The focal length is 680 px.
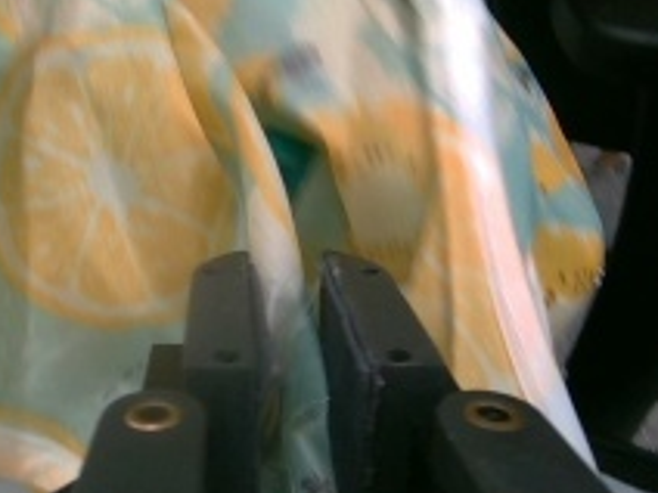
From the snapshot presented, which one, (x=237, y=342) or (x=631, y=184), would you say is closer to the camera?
(x=237, y=342)

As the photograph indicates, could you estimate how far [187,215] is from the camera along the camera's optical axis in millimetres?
121

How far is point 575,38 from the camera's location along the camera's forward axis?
291 millimetres

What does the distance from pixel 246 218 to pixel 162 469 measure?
0.064m

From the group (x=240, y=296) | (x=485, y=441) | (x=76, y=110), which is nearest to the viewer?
(x=485, y=441)

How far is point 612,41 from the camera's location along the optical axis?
28.3cm

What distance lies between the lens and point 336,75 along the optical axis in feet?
0.484

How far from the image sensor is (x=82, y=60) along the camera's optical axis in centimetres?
11.8

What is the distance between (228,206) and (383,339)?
50mm

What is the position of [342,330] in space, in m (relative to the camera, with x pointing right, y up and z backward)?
(0.002, -0.011, -0.089)

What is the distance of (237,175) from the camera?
11.9 centimetres

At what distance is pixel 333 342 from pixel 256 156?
1.57 inches

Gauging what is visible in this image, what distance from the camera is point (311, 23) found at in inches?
5.91

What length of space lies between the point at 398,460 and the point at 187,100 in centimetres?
7.2

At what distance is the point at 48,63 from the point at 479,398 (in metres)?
0.093

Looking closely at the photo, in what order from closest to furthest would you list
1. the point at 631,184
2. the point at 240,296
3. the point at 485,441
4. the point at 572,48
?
the point at 485,441
the point at 240,296
the point at 572,48
the point at 631,184

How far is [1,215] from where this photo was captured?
4.99 inches

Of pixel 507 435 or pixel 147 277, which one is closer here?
pixel 507 435

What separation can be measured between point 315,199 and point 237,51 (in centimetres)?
4.0

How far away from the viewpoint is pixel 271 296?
0.345 ft

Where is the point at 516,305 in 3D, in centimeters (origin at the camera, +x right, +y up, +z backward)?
(2.8, -0.9, -10.8)

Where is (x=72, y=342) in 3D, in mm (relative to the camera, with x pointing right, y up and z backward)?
(-47, -18, -119)

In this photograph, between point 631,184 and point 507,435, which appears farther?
point 631,184
